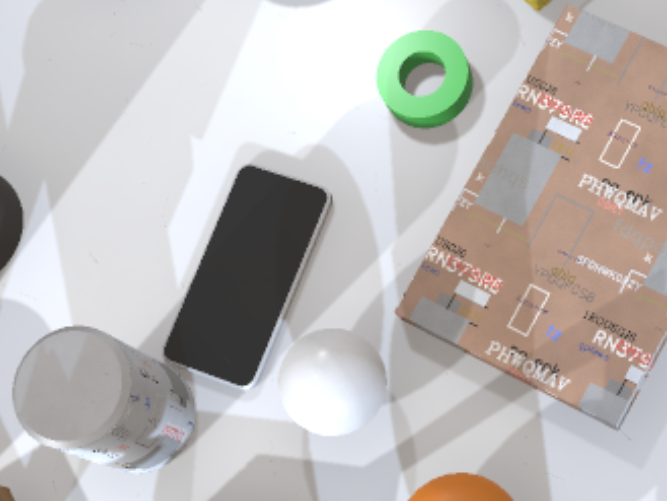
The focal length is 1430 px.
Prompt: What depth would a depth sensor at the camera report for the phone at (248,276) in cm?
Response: 95.8 cm.

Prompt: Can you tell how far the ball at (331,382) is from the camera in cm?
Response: 86.1 cm.

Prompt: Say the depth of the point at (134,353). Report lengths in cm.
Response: 87.9 cm.

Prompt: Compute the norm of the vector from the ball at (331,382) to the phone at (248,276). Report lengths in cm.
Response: 12.8 cm.

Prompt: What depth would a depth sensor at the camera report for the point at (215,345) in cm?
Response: 95.0 cm.

